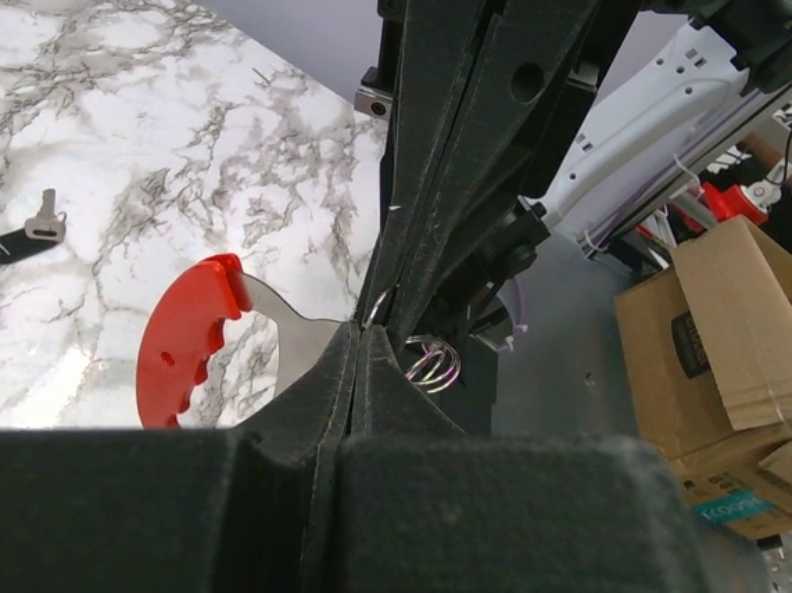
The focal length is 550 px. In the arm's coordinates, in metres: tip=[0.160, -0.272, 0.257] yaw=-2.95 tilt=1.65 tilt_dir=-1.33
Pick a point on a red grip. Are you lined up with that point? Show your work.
Red grip: pixel (185, 326)
Going straight down, the gripper lands at: (154, 568)
Gap right in the picture ≈ -0.041 m, ignoring height (the point only appears right of the landing spot because of the viewpoint)
Gap up in the picture ≈ 0.022 m
Picture right, in the arm's axes = (cos(yaw), sin(yaw)) = (cos(-2.95), sin(-2.95)) = (-0.982, -0.190)
Picture up, in the arm's axes = (-sin(yaw), cos(yaw)) = (0.190, -0.982)
Move = gap right * picture right + gap up * picture up = -0.041 * (-0.982, -0.190) + 0.022 * (0.190, -0.982) = (0.044, -0.014) m
New position = tip + move = (0.160, -0.272) + (0.044, -0.014) = (0.204, -0.286) m
Length of the move = sqrt(0.044^2 + (-0.014)^2) = 0.046 m
Lined up (within 0.02 m)? 0.046 >= 0.02, so no
